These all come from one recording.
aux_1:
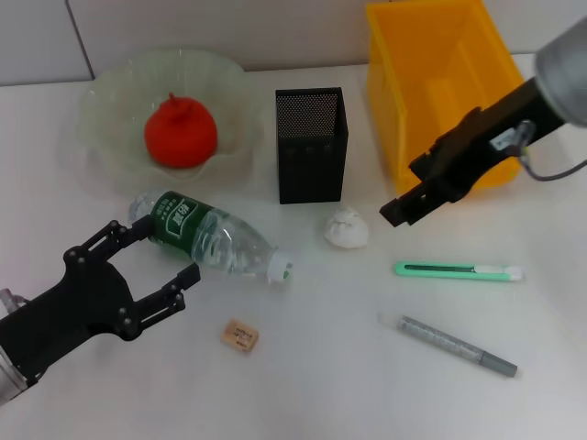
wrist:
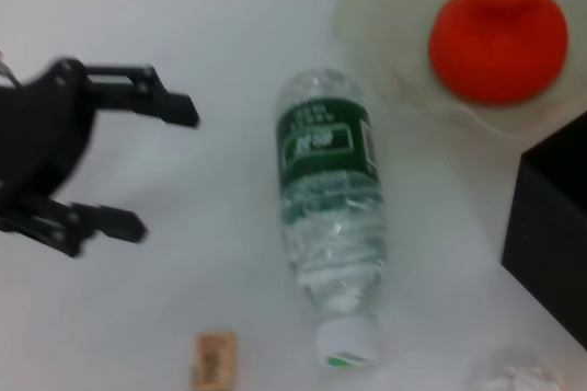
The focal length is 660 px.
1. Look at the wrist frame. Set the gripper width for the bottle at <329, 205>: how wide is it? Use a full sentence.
A grasp on the bottle at <329, 205> requires a jaw opening of about 2.3in.
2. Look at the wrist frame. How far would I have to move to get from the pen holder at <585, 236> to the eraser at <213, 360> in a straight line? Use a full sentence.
Between the pen holder at <585, 236> and the eraser at <213, 360>, the distance is 8.2in.
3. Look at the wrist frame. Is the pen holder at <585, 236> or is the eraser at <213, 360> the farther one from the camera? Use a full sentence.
Between the eraser at <213, 360> and the pen holder at <585, 236>, the one that lies farther from the camera is the eraser.
